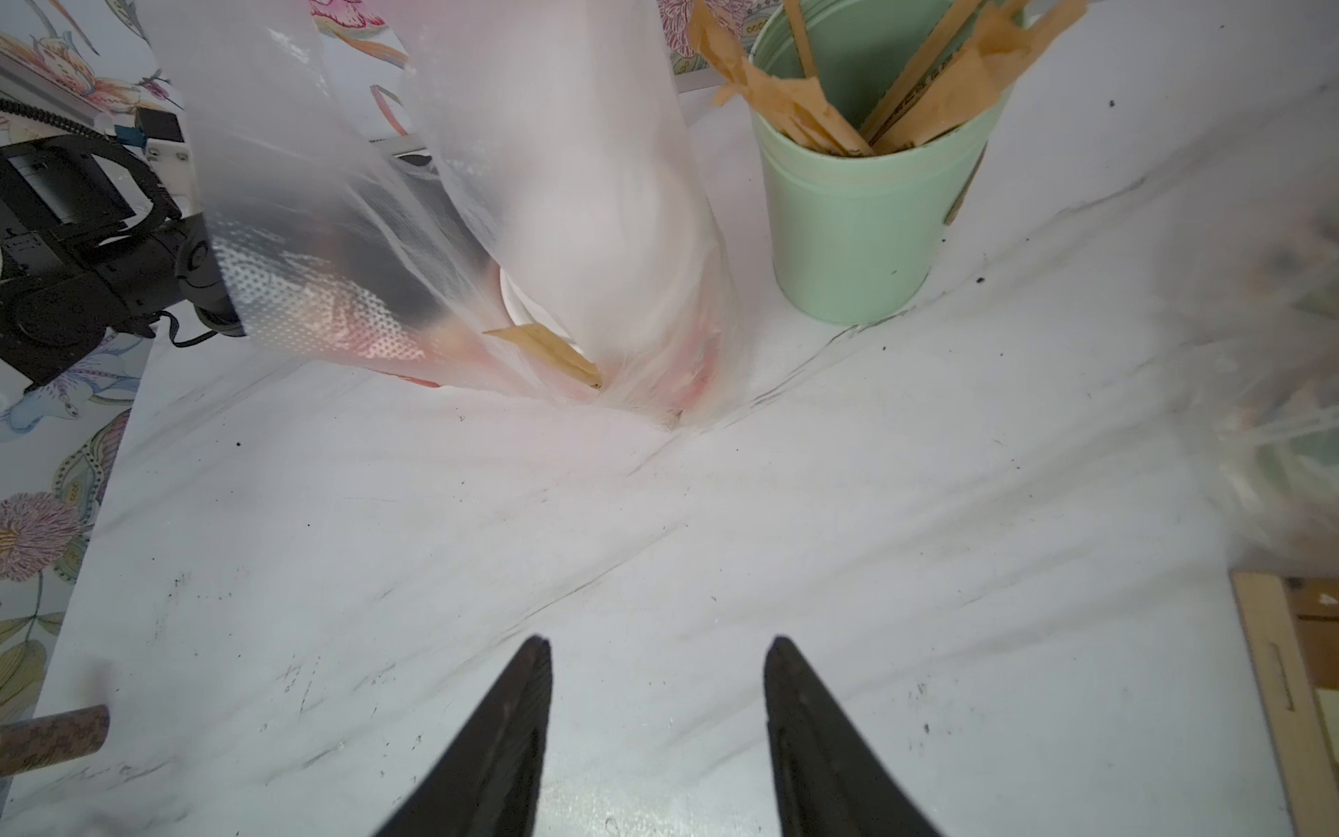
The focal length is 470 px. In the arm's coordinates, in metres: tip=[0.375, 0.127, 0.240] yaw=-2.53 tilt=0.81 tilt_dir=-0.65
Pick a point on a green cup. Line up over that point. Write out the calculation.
Green cup: at (858, 213)
Spot straight below the gripper: (761, 593)
Gap right in the image ≈ 0.063 m
Gap up in the image ≈ 0.157 m
Image right, in the arm's axes = (cos(yaw), sin(yaw)) = (cos(-2.53), sin(-2.53)) = (-0.819, -0.574)
Image up, in the arm's axes = (-sin(yaw), cos(yaw)) = (0.574, -0.819)
Move = gap right · image right + gap up · image up = 0.063 · (-0.819, -0.574) + 0.157 · (0.574, -0.819) = (0.039, -0.165) m
Goal = tip + move = (0.375, 0.127) + (0.039, -0.165) = (0.414, -0.038) m
Length of the move = √(0.039² + (-0.165)²) = 0.170 m
Lined up already (within 0.02 m)? 0.170 ≥ 0.02, so no
